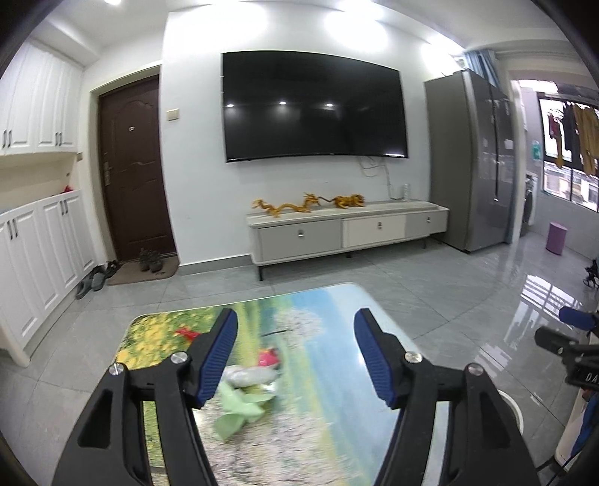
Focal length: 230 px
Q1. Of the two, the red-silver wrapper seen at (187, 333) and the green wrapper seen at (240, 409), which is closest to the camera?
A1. the green wrapper

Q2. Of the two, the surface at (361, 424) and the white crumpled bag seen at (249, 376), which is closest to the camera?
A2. the surface at (361, 424)

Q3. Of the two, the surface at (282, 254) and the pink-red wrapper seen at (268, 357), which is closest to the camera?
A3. the pink-red wrapper seen at (268, 357)

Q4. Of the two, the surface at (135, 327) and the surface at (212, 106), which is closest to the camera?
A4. the surface at (135, 327)

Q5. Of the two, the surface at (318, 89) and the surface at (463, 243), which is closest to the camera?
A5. the surface at (318, 89)

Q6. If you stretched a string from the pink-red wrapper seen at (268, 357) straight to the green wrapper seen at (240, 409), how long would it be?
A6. 0.108 metres

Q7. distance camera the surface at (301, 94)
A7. 1.404 metres

